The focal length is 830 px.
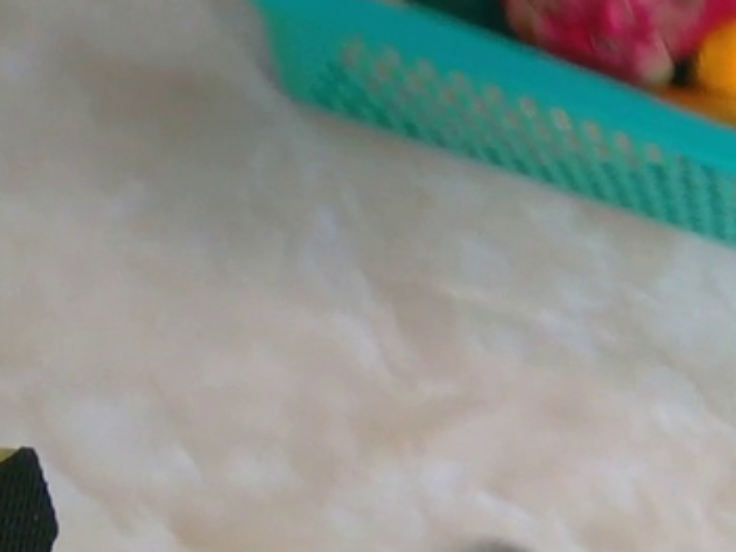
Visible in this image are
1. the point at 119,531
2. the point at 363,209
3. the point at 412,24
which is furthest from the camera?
the point at 363,209

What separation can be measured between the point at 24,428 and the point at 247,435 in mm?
62

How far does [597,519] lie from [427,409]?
0.070 meters

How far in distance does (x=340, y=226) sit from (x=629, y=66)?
11.4 cm

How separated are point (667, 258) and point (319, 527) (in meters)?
0.169

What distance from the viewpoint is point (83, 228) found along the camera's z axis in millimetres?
267

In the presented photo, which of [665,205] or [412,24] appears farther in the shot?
[665,205]

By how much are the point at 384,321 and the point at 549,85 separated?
0.111 meters

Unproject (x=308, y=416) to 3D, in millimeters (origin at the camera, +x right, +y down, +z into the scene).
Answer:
(-18, 43, 268)

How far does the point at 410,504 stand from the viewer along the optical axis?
0.881 ft

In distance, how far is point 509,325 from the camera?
29.5cm

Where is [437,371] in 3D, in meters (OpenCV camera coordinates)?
(0.024, 0.032, 0.284)

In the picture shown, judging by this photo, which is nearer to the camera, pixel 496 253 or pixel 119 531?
pixel 119 531

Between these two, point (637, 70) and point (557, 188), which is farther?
point (557, 188)

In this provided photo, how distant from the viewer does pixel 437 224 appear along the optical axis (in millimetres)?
300

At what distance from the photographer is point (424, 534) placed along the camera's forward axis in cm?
26.7

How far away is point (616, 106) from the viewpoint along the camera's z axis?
0.205m

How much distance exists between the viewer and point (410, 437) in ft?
0.902

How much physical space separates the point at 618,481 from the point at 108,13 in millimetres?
241

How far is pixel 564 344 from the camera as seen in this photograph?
299 millimetres

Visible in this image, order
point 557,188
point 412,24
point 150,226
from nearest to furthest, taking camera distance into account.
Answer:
point 412,24, point 150,226, point 557,188

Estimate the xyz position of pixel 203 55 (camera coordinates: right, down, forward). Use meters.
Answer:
(-0.058, -0.078, 0.294)

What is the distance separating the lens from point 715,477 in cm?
30.0
